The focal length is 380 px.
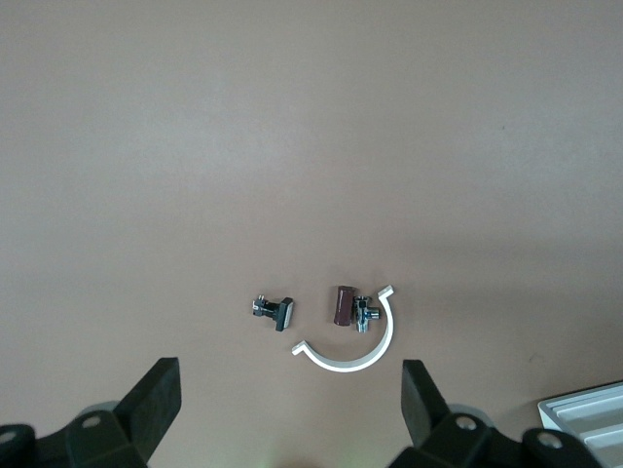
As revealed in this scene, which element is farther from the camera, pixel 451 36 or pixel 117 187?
pixel 117 187

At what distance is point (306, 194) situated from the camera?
2.020 feet

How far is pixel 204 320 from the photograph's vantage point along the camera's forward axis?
0.66m

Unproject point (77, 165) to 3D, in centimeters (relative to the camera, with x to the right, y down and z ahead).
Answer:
(-39.9, -12.2, 62.9)

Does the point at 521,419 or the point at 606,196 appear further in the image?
the point at 521,419

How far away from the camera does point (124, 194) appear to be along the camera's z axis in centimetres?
63.2

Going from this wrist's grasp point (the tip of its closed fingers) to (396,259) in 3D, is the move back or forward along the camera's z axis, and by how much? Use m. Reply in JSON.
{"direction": "forward", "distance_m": 0.458}

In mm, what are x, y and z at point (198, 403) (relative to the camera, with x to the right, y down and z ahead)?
(-210, 298, 678)

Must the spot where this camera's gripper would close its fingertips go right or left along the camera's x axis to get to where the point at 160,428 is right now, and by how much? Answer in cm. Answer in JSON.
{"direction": "left", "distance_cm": 4.4}

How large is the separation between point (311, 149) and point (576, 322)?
1.714 feet

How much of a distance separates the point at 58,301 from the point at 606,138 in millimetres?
948

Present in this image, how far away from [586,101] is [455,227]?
0.889 ft

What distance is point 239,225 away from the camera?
629mm

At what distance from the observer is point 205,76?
23.52 inches

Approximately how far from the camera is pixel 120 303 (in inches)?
25.96

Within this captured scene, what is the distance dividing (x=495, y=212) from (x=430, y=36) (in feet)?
0.95

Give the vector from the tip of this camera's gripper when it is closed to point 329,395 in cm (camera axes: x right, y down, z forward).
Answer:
(3.7, 21.4, 49.7)

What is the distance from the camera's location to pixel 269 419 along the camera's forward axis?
26.55 inches

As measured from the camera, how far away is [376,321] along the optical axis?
637mm

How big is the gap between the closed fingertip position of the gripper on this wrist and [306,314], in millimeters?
484

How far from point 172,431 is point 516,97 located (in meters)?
0.81

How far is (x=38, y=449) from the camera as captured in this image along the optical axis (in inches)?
4.15

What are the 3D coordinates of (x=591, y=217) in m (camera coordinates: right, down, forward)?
(0.441, -0.032, 0.595)

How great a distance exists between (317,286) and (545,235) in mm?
378

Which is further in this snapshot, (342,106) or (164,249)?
(164,249)
